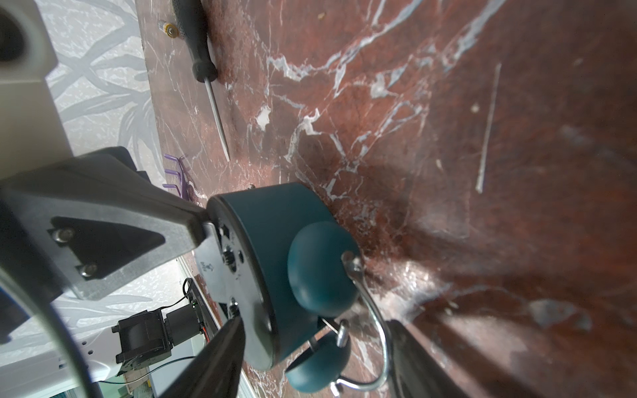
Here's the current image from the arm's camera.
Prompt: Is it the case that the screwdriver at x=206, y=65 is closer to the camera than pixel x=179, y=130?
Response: Yes.

